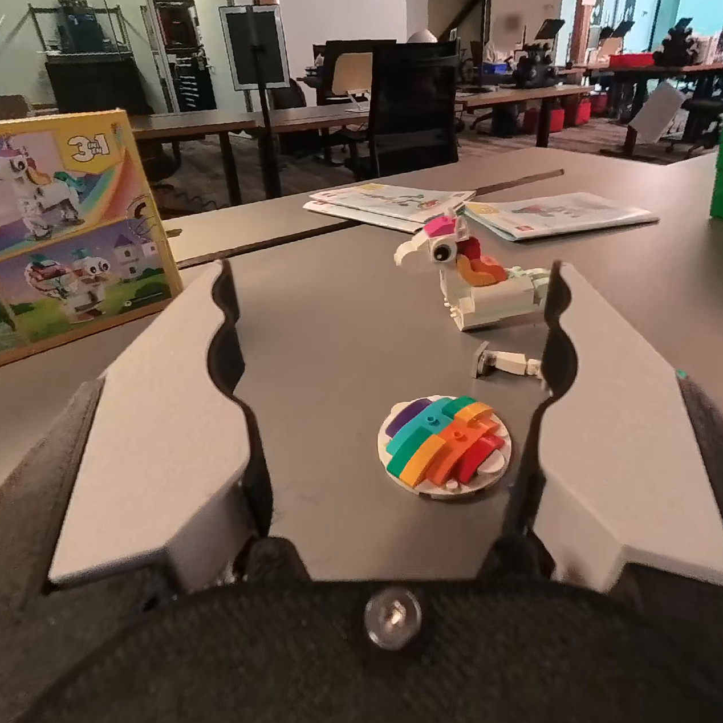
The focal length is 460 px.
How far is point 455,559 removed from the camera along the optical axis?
0.182 metres

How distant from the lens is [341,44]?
7.353ft

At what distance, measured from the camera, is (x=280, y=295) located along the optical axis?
374 millimetres

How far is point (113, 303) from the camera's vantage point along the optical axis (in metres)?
0.342

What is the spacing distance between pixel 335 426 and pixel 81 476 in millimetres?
175

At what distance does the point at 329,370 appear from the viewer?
28.6cm

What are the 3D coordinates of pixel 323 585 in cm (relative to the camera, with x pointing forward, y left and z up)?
(5.8, 0.4, -2.5)

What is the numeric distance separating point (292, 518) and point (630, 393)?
155mm

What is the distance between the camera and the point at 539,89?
2.869m

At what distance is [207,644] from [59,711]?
0.013m

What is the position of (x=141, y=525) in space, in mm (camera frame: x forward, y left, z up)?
(69, 30, -21)

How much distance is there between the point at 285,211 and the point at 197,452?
0.530m

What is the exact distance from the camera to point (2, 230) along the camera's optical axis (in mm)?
285

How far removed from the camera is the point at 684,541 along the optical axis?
0.203ft

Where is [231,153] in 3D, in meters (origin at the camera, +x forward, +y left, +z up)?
(2.424, 0.701, 1.144)

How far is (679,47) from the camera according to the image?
11.025 feet

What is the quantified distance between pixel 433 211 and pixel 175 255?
10.95 inches
